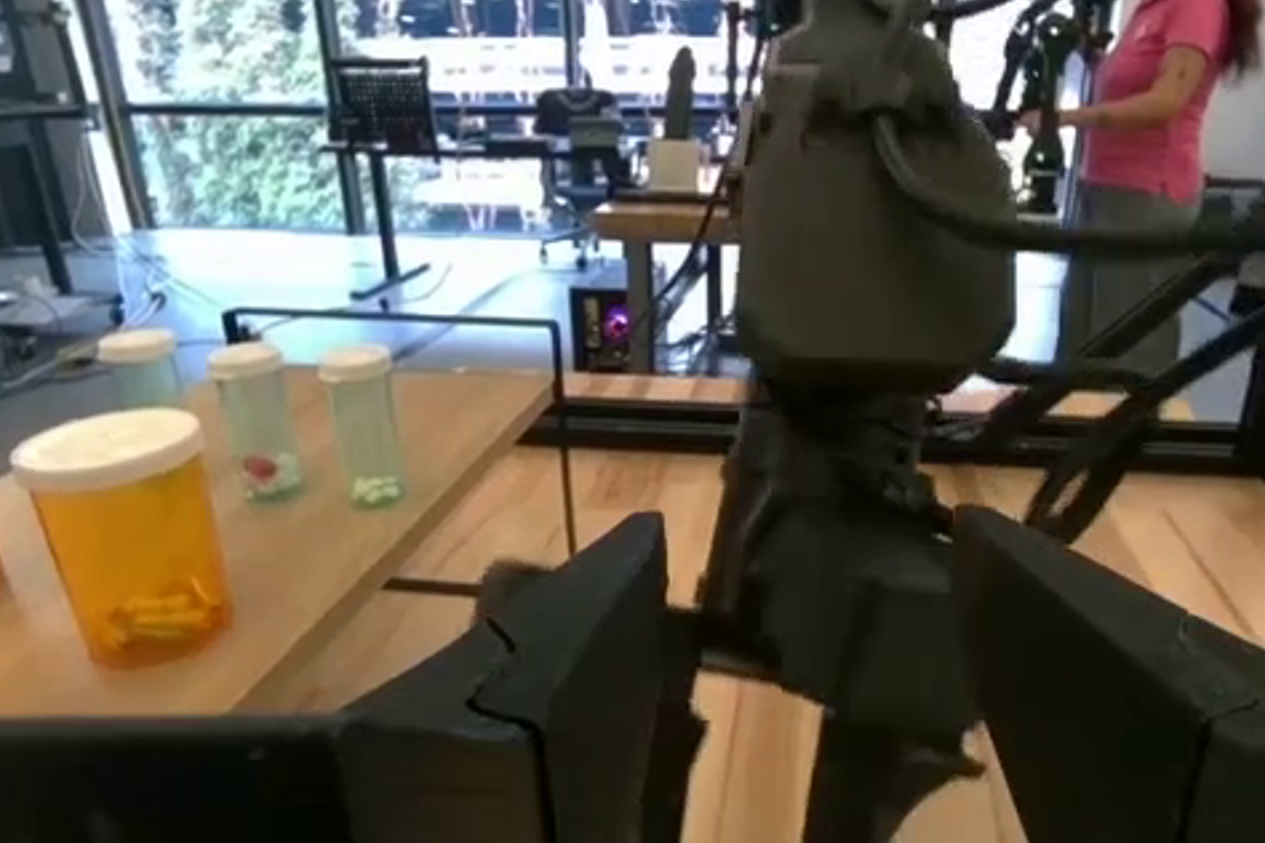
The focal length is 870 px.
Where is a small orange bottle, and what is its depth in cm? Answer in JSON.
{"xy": [110, 470], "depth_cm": 23.1}
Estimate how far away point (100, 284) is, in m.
3.680
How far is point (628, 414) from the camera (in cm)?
78.9
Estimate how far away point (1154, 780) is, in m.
0.064
